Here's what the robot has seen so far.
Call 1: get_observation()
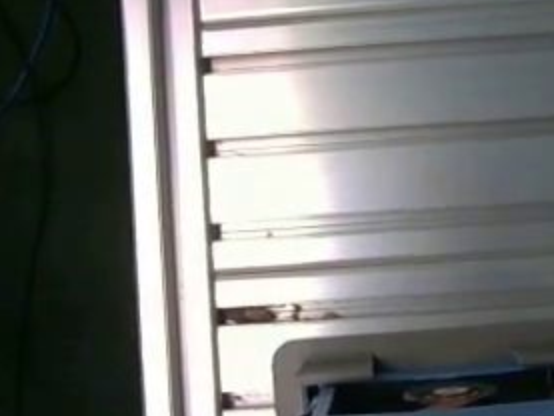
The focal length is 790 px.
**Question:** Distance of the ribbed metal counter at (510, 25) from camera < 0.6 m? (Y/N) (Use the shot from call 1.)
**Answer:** Y

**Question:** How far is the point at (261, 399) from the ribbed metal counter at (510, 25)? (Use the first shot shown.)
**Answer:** The direct distance between the point at (261, 399) and the ribbed metal counter at (510, 25) works out to 0.212 m.

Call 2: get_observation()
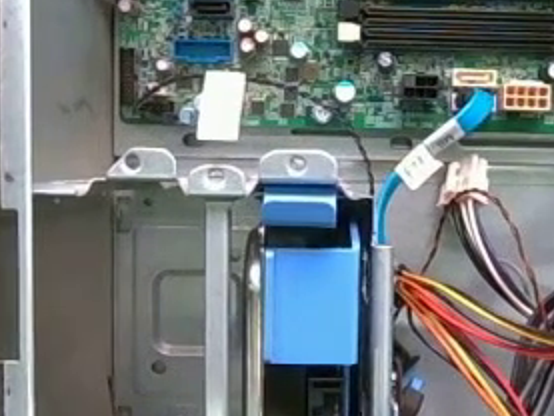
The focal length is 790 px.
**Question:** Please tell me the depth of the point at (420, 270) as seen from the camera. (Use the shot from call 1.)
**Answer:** The distance from the camera to the point at (420, 270) is 0.367 m.

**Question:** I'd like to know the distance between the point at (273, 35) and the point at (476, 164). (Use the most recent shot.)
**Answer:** The direct distance between the point at (273, 35) and the point at (476, 164) works out to 0.096 m.

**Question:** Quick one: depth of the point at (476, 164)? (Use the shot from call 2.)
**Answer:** The range from the camera to the point at (476, 164) is 0.313 m.

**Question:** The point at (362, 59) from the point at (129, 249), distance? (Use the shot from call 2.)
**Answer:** distance from the point at (362, 59) to the point at (129, 249) is roughly 0.125 m

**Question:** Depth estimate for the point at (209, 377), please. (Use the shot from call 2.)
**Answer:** The image puts the point at (209, 377) at a depth of 0.185 m.

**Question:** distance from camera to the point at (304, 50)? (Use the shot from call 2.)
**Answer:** The depth of the point at (304, 50) is 0.310 m.

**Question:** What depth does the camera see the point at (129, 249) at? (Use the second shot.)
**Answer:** The point at (129, 249) appears at a camera distance of 0.339 m.

